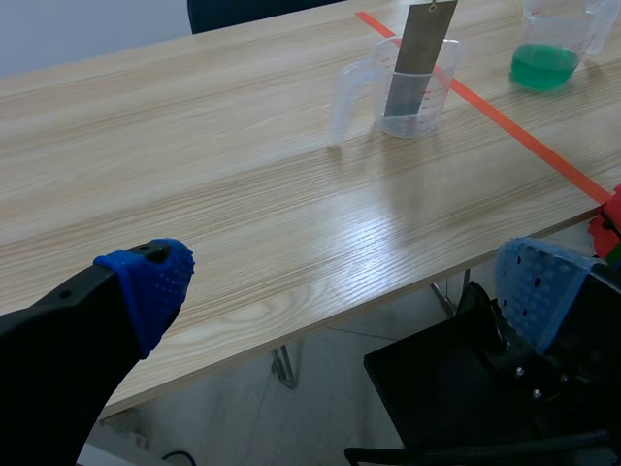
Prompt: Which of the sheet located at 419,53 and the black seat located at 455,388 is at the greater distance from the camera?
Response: the black seat

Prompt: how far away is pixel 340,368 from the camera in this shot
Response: 1.023 metres

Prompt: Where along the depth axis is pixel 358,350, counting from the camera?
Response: 1.050 metres

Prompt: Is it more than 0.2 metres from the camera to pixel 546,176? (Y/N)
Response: Y

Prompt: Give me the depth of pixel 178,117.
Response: 0.497 metres

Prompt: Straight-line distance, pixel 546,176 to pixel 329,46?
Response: 0.387 metres

